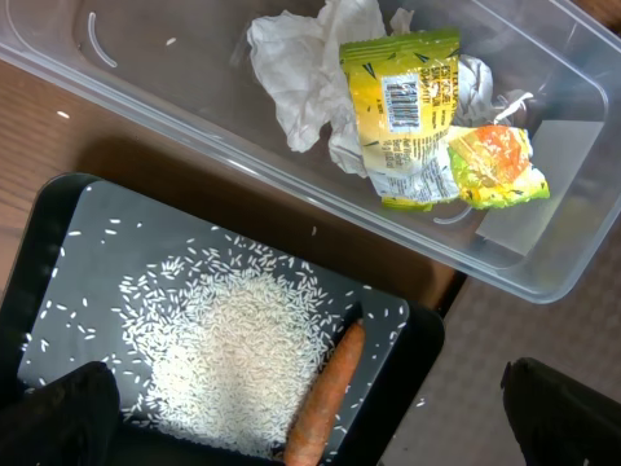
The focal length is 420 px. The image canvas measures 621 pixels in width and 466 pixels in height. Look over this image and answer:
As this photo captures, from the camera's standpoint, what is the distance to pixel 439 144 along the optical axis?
247 mm

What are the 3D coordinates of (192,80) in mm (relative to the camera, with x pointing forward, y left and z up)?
(261, 74, 95)

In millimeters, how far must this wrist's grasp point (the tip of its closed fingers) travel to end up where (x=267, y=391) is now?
243

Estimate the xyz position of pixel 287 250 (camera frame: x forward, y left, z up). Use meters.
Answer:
(0.300, 0.016, -0.013)

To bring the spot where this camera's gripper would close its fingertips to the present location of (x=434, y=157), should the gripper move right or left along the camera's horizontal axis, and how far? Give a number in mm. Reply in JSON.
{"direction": "right", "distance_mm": 76}

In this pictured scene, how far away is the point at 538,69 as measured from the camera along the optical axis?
0.25 m

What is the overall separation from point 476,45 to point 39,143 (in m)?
0.28

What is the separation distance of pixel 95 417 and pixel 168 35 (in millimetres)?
232

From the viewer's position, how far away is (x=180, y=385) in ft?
1.01

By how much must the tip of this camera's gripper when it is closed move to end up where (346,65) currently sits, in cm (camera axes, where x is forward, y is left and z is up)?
(11.6, -2.0, 11.8)

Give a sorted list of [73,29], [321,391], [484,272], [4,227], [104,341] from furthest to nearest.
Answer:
[321,391]
[104,341]
[4,227]
[73,29]
[484,272]

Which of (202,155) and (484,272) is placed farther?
(202,155)

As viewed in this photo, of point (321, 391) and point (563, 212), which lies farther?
point (321, 391)

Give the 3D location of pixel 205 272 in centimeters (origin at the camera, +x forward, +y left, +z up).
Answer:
(29.0, 7.3, -2.7)

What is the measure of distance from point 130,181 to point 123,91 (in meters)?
0.06

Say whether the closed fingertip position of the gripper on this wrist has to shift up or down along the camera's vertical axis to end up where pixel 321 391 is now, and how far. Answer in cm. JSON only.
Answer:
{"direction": "down", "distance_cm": 8.3}

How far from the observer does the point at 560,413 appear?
75 mm

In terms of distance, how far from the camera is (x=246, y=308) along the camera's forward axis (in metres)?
0.30

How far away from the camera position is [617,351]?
0.37 meters

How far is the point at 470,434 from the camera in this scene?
366mm

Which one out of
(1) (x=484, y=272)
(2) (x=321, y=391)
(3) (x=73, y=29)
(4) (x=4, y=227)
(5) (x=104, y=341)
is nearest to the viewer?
(1) (x=484, y=272)

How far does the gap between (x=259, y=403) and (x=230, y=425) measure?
28 millimetres

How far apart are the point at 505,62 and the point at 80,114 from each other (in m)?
0.27

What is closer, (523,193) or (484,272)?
(484,272)

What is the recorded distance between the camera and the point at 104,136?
26.1 cm

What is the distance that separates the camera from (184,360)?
0.30 metres

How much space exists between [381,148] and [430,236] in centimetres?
10.4
